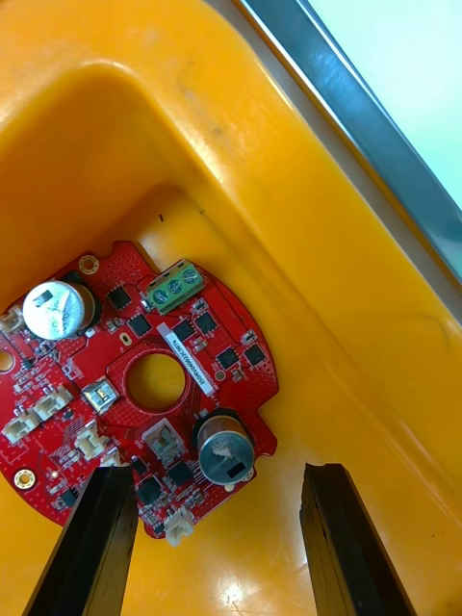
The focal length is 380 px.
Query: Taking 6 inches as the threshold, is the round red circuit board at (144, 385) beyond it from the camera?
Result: nope
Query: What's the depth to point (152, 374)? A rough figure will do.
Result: 5 inches
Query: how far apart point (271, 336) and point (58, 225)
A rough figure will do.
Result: 3 inches
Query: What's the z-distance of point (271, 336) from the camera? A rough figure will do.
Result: 5 inches
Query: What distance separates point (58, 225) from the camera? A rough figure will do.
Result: 4 inches
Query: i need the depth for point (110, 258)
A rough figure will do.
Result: 5 inches
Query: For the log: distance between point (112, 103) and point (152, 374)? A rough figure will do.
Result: 3 inches
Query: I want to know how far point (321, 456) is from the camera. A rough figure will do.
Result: 5 inches
